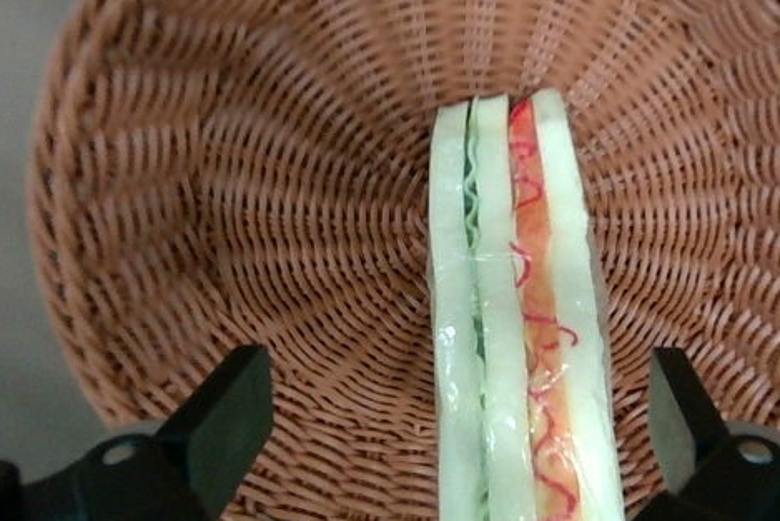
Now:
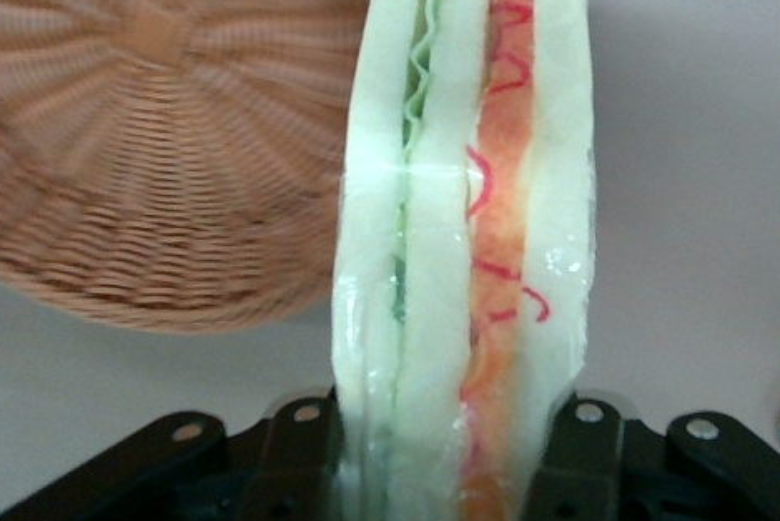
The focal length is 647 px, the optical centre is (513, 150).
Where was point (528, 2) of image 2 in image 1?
moved
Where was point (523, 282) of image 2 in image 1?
moved
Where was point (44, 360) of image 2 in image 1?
out of view
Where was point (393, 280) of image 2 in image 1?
moved
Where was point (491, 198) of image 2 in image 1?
moved
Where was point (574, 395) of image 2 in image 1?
on the gripper
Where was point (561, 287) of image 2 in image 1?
moved
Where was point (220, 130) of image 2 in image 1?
hidden
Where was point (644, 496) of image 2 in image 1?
on the gripper
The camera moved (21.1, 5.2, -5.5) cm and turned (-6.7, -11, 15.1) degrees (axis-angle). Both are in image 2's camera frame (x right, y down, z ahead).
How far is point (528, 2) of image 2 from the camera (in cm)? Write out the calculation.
Match in image 1: it moved, so can't triangulate
Depth by eye ≈ 13.6 cm
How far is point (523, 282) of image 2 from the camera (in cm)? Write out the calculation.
Match in image 1: it moved, so can't triangulate
Depth by eye ≈ 11.4 cm
